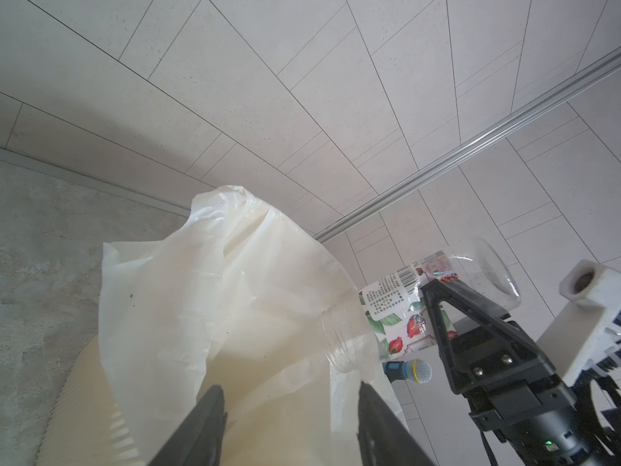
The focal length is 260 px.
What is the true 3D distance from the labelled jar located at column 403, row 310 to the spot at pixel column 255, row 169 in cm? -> 43.5 cm
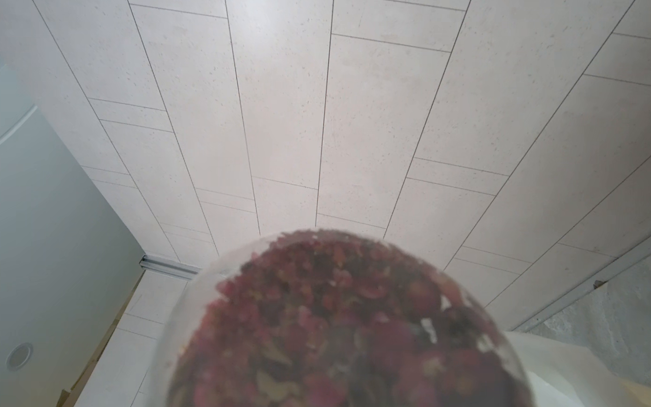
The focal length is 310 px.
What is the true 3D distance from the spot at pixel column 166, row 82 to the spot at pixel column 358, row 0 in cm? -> 28.1 cm
